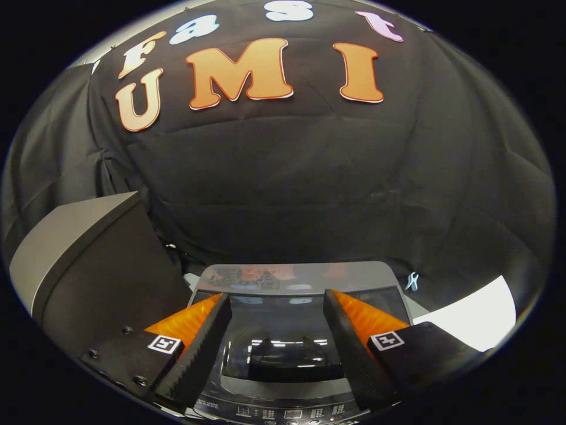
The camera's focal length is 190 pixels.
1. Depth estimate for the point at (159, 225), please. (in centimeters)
107.8 cm.
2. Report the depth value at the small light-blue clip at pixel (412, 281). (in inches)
40.4 in.
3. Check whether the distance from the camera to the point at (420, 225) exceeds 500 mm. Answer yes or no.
Yes.
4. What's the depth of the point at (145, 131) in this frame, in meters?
0.634 m.
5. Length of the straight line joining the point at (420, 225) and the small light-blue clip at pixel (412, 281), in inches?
22.5 in.
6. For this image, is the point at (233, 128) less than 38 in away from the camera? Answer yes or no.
Yes.
